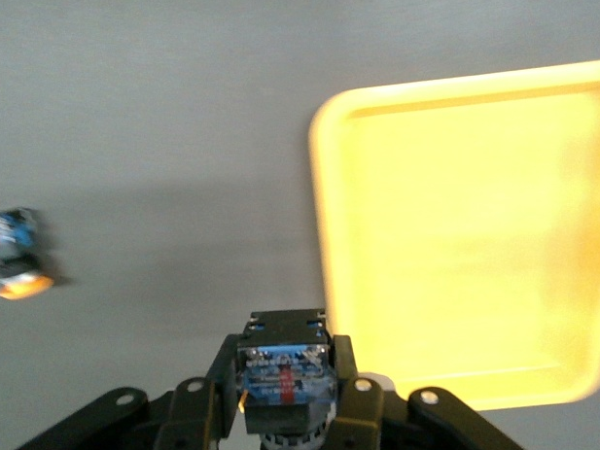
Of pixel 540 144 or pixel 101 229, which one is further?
pixel 101 229

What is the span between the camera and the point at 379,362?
403 millimetres

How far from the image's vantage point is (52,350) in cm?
41.0

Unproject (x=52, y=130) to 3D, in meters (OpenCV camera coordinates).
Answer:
(-0.216, -0.082, 0.328)

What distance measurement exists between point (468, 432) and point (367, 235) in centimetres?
26.3

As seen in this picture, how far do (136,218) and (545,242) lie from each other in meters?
0.39

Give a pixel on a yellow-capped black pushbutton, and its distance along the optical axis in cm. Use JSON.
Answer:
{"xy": [20, 271], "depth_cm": 35.0}

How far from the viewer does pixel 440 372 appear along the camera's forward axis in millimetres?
408

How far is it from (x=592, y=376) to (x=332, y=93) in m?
0.39

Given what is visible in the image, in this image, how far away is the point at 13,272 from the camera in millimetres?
348

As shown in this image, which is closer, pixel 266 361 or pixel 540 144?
pixel 266 361

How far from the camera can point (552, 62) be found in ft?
0.98

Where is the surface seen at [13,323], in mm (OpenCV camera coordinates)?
(-305, 105, 400)

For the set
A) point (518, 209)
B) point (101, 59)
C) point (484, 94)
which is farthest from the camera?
point (518, 209)

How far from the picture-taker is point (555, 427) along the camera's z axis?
0.43m

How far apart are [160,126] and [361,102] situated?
17.1 cm

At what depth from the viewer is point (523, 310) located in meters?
0.38

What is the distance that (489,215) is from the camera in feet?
1.12
